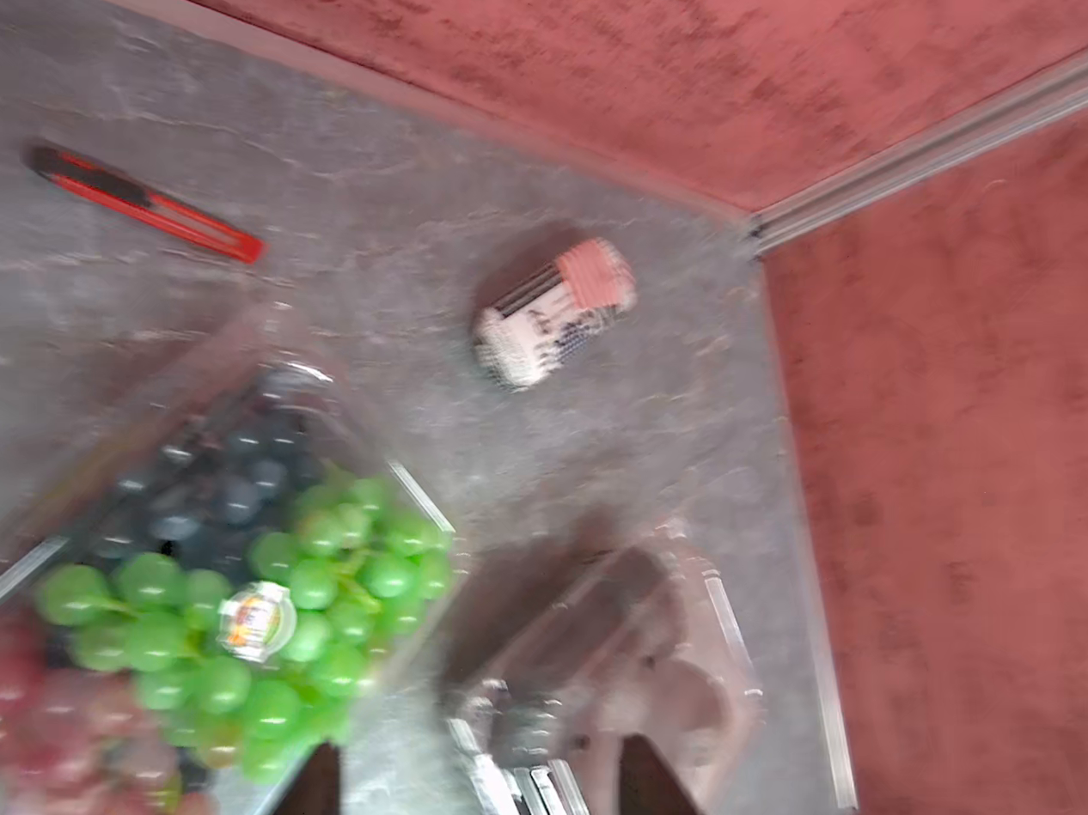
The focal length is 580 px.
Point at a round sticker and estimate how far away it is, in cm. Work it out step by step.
Position in the image: (258, 619)
Endpoints: (235, 593), (280, 649)
Apparent size = √((280 - 235)² + (649 - 593)²) = 72 px
Physical size ≈ 2.5 cm
Distance = focal length · physical size / apparent size = 580 · 2.5 / 72 = 20.1 cm
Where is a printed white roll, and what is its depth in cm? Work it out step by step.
Position in the image: (553, 313)
Endpoints: (528, 275), (577, 347)
Apparent size = √((577 - 528)² + (347 - 275)²) = 87 px
Physical size ≈ 5.7 cm
Distance = focal length · physical size / apparent size = 580 · 5.7 / 87 = 38.0 cm
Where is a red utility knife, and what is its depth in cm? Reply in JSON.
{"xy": [144, 204], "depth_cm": 27.8}
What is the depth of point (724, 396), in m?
0.582
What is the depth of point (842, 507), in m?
0.680
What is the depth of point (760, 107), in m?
0.497
